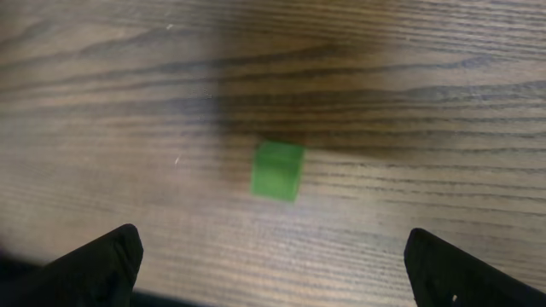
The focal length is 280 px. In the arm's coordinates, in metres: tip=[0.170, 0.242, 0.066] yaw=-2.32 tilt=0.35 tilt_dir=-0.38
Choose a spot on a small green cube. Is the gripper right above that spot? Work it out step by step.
Small green cube: pixel (279, 170)
Spot straight below the gripper: (295, 181)
Gap right in the picture ≈ -0.008 m
Gap up in the picture ≈ 0.006 m
Picture right, in the arm's axes = (cos(yaw), sin(yaw)) = (cos(-2.32), sin(-2.32)) = (-0.681, -0.732)
Picture up, in the arm's axes = (-sin(yaw), cos(yaw)) = (0.732, -0.681)
Move = gap right × picture right + gap up × picture up = -0.008 × (-0.681, -0.732) + 0.006 × (0.732, -0.681) = (0.010, 0.002) m
Goal = tip + move = (0.170, 0.242) + (0.010, 0.002) = (0.180, 0.244) m
Distance to move = √(0.010² + 0.002²) = 0.010 m
Lined up (within 0.02 m)? 0.010 < 0.02, so yes
